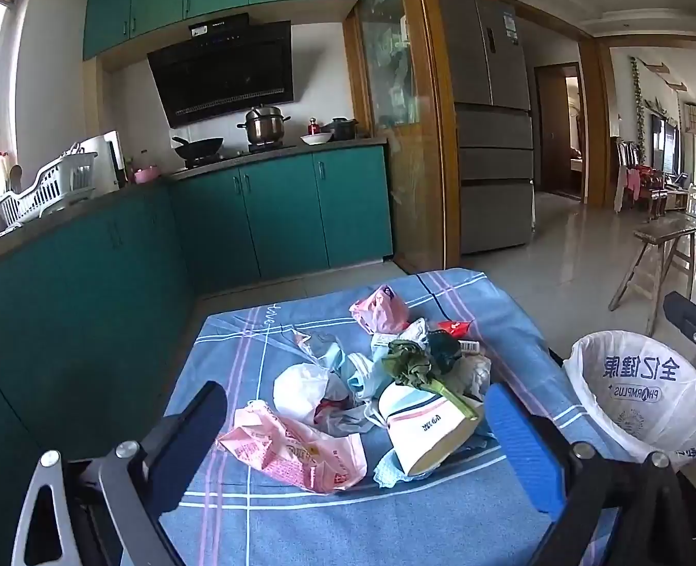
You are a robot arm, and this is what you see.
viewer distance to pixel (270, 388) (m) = 0.385
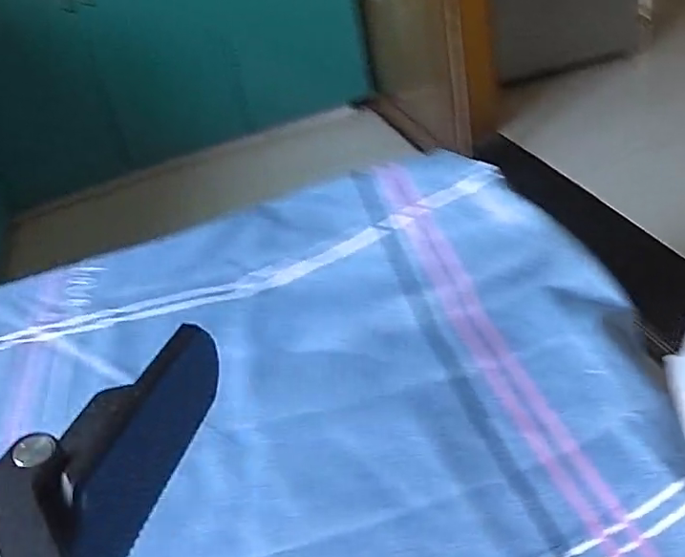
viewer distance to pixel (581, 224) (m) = 1.200
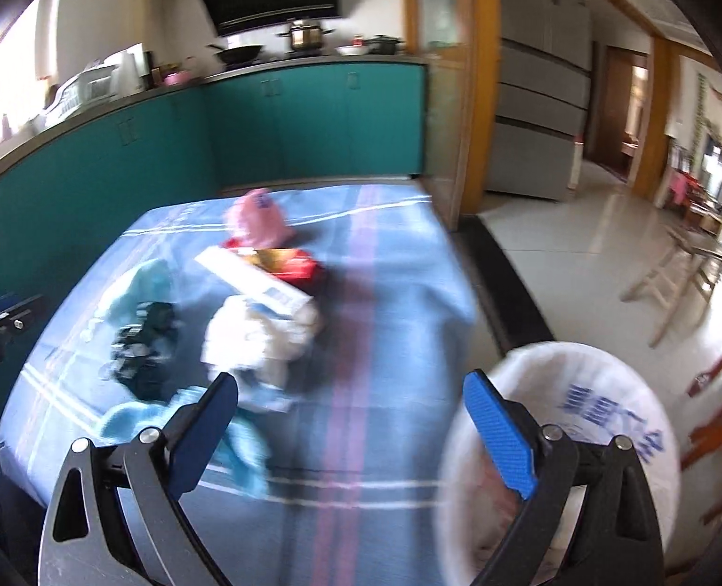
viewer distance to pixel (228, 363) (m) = 0.179
